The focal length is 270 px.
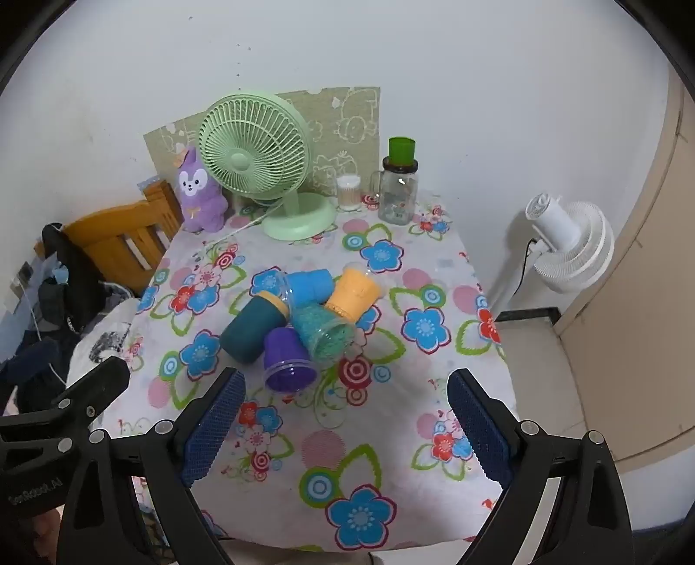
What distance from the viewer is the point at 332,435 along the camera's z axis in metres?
0.319

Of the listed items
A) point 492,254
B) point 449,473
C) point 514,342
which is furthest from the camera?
point 514,342

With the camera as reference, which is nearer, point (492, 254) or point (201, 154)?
point (201, 154)

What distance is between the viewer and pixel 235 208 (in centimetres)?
66.2

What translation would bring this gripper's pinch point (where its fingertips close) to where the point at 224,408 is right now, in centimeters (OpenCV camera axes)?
(-4.9, 0.8, -3.7)

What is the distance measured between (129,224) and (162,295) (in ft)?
1.252

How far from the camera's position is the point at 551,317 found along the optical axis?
1.196 meters

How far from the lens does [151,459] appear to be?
0.168ft

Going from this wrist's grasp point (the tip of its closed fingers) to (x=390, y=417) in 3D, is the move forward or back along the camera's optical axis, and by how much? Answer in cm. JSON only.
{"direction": "forward", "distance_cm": 19.9}

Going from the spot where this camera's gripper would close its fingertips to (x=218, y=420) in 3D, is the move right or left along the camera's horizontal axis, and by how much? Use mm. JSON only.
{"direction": "left", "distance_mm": 49}

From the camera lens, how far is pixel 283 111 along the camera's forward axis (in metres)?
0.312

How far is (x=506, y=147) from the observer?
1.740 ft

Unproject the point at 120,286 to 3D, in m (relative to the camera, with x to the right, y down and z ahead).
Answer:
(-0.914, -0.044, 0.804)

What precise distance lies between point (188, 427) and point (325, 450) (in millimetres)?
284

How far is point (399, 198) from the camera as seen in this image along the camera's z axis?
1.687 ft

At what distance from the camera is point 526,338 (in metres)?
1.168

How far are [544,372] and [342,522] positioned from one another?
129.6cm

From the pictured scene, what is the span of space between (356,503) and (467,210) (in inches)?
29.76

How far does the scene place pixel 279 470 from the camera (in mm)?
289

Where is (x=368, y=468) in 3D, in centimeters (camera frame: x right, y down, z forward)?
(2.9, 21.7, 28.8)

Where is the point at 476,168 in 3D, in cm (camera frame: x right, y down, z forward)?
(34.8, -34.2, 59.1)

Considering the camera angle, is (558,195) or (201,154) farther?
(558,195)

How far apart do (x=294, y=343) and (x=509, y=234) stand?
79.2cm

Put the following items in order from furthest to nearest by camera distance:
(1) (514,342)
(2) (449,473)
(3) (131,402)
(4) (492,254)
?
(1) (514,342) > (4) (492,254) > (3) (131,402) > (2) (449,473)

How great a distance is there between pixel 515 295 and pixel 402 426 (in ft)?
3.549

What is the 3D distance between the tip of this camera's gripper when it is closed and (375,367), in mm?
258
